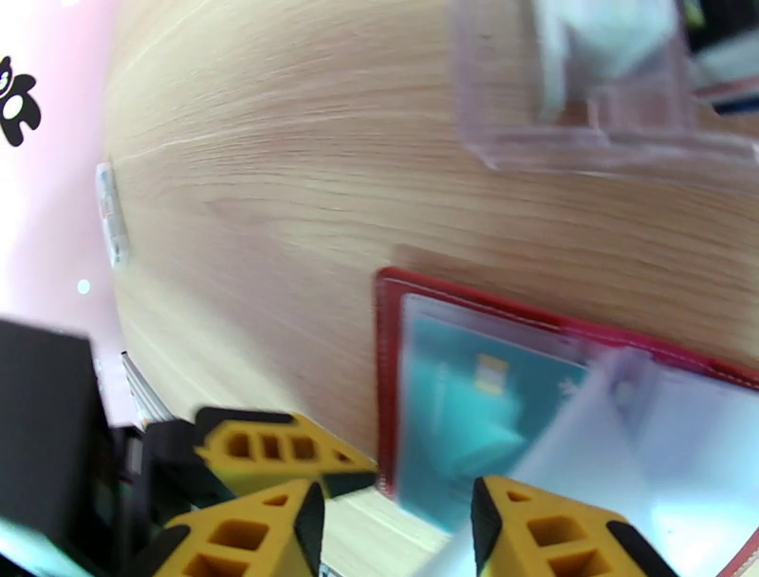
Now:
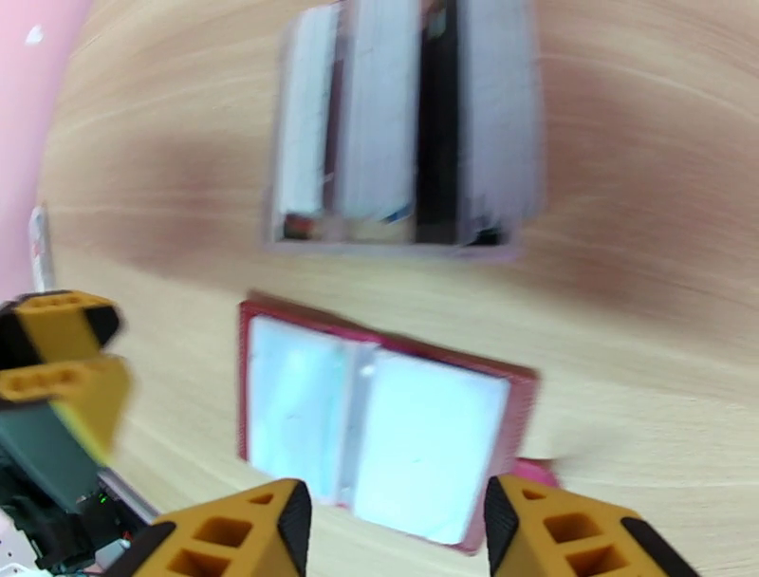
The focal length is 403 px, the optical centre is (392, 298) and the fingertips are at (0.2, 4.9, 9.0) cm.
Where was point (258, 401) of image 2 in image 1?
[419, 434]
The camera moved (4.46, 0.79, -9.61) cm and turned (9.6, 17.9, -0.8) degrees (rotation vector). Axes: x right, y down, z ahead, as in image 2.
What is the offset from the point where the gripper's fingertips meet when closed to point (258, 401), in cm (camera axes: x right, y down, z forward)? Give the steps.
Match in image 1: (419, 434)
Lens distortion: small
Corrected for the turn = (419, 434) rotated by (-9.6, -17.9, 0.8) degrees = (285, 520)
Disparity in y = 520 - 401 = 119 px
Pixels from centre = 520 - 298 = 222 px
Depth = (focal length * move down - pixels from centre * move ahead) / disparity = (403 * 0.79 - 222 * (-9.61)) / 119 = (318.37 - (-2133.42)) / 119 = 2451.79 / 119 = 20.6 cm
Right of the camera ≈ -7.4 cm
Down from the camera ≈ 5.7 cm
Offset = (right, down, depth) - fingertips = (-7.4, 5.7, 20.6) - (0.2, 4.9, 9.0) = (-7.6, 0.8, 11.6) cm
Between the fingers? no
